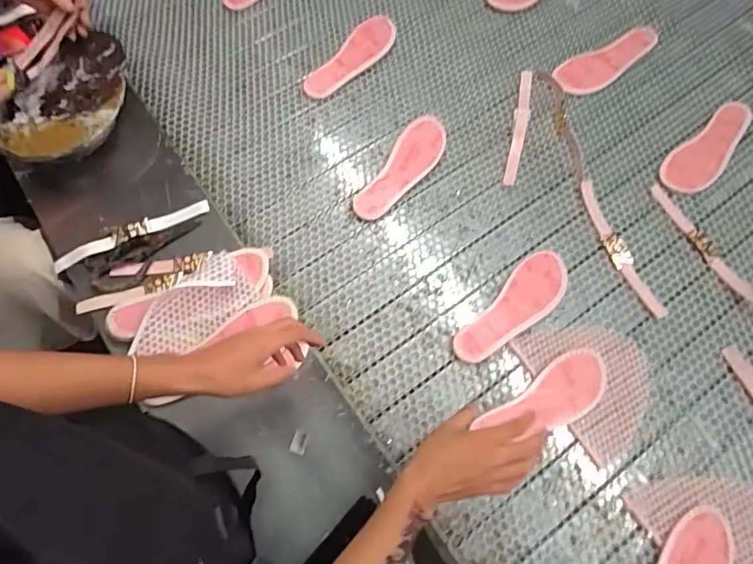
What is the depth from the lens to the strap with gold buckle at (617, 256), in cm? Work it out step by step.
Edge pixels: (579, 183), (658, 318)
Actual size parallel to the image plane ≈ 26.0 cm
Apparent size = √((658 - 579)² + (318 - 183)²) = 156 px
Focal length ≈ 470 px
Distance from the camera = focal length · actual size / apparent size = 470 · 26.0 / 156 = 78.3 cm
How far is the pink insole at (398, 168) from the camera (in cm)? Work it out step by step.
Edge pixels: (439, 120), (364, 220)
Actual size parallel to the image plane ≈ 22.1 cm
Apparent size = √((439 - 364)² + (220 - 120)²) = 125 px
Distance from the camera = focal length · actual size / apparent size = 470 · 22.1 / 125 = 83.1 cm
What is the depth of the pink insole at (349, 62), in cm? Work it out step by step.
Edge pixels: (310, 98), (390, 19)
Actual size parallel to the image plane ≈ 21.9 cm
Apparent size = √((390 - 310)² + (98 - 19)²) = 112 px
Distance from the camera = focal length · actual size / apparent size = 470 · 21.9 / 112 = 91.9 cm
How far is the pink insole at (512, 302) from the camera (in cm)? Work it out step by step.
Edge pixels: (561, 258), (467, 363)
Actual size parallel to the image plane ≈ 22.0 cm
Apparent size = √((561 - 467)² + (363 - 258)²) = 141 px
Distance from the camera = focal length · actual size / apparent size = 470 · 22.0 / 141 = 73.3 cm
